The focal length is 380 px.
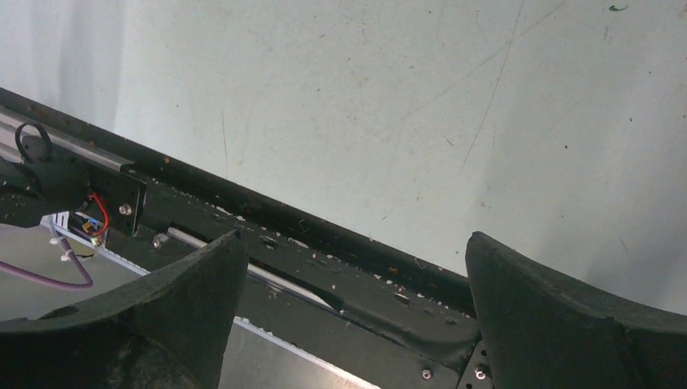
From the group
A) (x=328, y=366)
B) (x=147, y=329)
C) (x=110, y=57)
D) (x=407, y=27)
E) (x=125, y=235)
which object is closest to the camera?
(x=147, y=329)

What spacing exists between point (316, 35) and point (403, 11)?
3.34 inches

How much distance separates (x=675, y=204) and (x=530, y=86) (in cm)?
14.8

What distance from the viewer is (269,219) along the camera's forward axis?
436mm

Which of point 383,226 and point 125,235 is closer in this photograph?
point 383,226

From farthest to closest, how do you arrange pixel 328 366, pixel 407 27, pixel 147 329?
1. pixel 328 366
2. pixel 407 27
3. pixel 147 329

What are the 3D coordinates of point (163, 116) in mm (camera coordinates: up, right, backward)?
(89, -206, -447)

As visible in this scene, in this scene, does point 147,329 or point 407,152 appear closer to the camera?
point 147,329

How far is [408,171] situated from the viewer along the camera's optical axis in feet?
1.182

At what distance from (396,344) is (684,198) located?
0.919 ft

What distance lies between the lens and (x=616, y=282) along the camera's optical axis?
31.4cm

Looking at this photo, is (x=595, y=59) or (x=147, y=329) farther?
(x=595, y=59)

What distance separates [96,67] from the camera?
1.536 feet

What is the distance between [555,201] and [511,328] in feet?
0.848

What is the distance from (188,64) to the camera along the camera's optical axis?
423mm

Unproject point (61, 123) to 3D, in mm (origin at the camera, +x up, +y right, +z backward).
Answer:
(93, -369, -514)

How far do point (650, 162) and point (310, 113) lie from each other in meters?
0.297

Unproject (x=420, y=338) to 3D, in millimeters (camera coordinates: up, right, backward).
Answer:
(-145, 78, -379)

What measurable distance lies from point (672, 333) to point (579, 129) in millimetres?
304

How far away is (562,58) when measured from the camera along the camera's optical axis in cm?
30.2

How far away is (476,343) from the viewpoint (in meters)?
0.362

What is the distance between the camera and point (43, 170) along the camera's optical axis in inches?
17.57

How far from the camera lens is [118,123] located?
471mm
